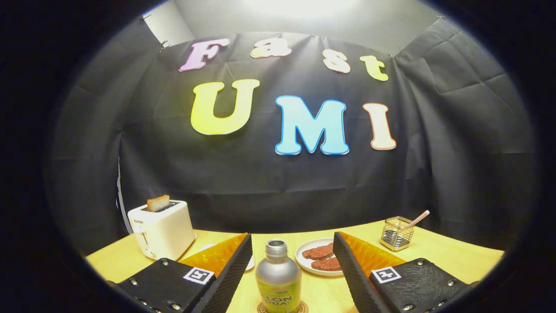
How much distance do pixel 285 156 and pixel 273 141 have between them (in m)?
0.082

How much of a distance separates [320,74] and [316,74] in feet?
0.079

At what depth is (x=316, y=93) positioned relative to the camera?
734 millimetres

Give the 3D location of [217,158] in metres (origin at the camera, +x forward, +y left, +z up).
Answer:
(0.627, 0.240, -0.007)

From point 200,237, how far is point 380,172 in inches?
33.61

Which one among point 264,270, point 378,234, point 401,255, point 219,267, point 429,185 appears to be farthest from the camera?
point 429,185

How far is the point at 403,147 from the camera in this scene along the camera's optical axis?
749 millimetres

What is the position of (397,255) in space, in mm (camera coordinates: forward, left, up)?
(272, -310, -294)

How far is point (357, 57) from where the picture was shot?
2.802 ft

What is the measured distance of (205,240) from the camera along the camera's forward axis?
46.4 cm

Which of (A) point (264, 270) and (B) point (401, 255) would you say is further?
(B) point (401, 255)

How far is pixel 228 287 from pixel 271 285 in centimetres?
9.7

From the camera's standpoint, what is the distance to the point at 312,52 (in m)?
0.802

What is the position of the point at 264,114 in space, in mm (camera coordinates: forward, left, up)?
(678, 57, 204)

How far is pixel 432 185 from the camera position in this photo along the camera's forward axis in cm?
57.6

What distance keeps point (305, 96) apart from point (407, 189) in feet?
2.594

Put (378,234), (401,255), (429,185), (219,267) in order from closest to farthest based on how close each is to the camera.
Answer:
(219,267), (401,255), (378,234), (429,185)

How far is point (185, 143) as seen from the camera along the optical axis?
2.037 ft

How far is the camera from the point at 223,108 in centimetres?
66.5

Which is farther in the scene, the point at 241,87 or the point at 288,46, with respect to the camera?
the point at 288,46

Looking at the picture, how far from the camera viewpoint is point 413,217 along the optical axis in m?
0.641

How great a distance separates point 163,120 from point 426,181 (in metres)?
1.387

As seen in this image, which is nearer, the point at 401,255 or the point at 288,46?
the point at 401,255
